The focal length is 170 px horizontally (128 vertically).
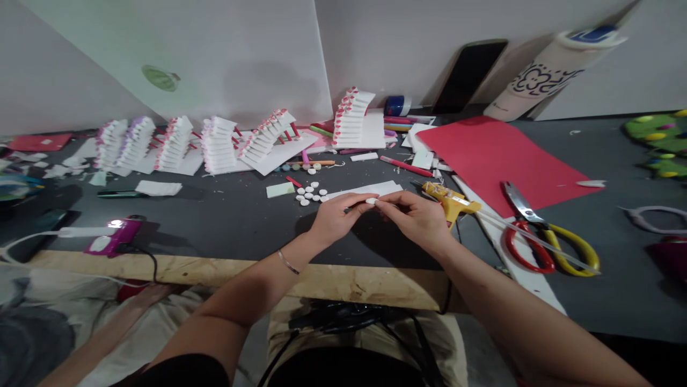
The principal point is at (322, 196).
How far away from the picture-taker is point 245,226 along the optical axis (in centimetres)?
36.6

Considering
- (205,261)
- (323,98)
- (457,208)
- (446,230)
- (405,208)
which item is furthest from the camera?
(323,98)

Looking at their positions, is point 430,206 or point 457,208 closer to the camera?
point 430,206

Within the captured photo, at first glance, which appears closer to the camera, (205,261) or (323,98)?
(205,261)

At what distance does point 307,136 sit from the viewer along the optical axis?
44.1 centimetres

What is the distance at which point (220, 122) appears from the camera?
1.401 ft

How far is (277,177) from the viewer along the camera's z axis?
41.9cm

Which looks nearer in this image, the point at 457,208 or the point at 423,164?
the point at 457,208

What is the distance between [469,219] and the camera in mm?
314

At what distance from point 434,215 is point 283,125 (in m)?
0.388

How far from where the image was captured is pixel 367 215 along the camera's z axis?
331 mm

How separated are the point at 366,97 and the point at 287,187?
13.23 inches

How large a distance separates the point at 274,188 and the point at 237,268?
227 mm

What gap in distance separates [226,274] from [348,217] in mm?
279

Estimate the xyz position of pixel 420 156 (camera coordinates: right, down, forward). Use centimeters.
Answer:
(22.3, -12.1, 38.3)

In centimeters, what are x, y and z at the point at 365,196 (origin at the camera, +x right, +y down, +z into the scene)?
(6.7, 0.0, 26.5)

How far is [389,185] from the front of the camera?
1.216 ft

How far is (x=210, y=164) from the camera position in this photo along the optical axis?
17.44 inches

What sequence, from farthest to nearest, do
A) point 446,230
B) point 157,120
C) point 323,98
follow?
1. point 157,120
2. point 323,98
3. point 446,230

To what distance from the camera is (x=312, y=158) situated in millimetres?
439

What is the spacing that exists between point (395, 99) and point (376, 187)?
1.040 ft

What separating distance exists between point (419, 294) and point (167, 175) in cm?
68.9

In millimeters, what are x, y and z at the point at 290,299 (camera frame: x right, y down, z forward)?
(-80, 338, 418)
